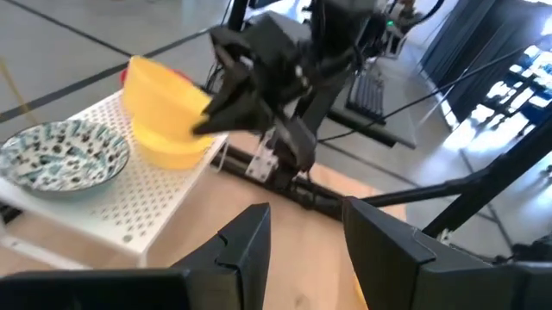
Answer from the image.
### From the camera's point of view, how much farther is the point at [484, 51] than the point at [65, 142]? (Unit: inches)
roughly 142.5 inches

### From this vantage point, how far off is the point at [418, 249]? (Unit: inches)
roughly 2.5 inches

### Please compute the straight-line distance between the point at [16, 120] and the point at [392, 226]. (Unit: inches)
roughly 86.9 inches

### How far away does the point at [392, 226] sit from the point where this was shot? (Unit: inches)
roughly 3.1 inches

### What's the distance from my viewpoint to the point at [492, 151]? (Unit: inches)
roughly 143.7 inches

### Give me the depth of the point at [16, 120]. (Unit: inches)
roughly 63.7 inches

